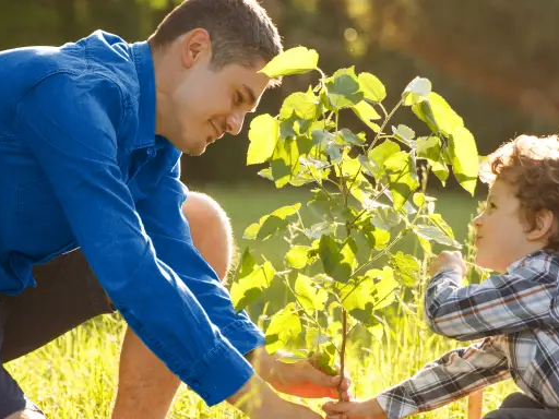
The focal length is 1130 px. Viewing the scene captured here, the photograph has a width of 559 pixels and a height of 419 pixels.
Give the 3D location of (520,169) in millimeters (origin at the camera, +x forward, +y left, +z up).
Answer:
(2459, -530, 88)

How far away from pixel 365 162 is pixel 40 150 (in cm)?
65

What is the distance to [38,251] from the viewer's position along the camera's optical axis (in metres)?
2.62

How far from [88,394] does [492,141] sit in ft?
64.7

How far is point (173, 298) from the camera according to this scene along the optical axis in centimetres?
208

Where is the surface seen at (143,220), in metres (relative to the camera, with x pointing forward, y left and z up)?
(2.74, 0.33, -0.03)

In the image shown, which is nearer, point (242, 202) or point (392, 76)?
point (242, 202)

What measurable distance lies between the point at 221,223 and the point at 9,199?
736 mm

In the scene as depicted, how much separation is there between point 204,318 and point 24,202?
0.61 m

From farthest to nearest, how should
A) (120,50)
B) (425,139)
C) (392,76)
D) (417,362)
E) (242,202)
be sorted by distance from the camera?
(392,76)
(242,202)
(417,362)
(120,50)
(425,139)

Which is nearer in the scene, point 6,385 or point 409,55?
point 6,385

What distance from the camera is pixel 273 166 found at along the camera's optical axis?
220cm

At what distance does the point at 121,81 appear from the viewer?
8.00 feet

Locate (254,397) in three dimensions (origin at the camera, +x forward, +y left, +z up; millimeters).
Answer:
(2094, 45, -349)

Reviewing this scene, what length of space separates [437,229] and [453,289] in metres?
0.24

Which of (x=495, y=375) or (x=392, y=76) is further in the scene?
(x=392, y=76)

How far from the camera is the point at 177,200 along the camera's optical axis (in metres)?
2.85

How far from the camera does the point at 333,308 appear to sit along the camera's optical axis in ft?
7.97

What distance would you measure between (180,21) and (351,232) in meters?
0.66

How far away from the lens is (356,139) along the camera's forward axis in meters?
2.13

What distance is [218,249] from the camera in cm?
309

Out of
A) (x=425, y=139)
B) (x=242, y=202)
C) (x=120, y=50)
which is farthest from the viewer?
(x=242, y=202)

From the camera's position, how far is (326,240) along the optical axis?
2.21 meters
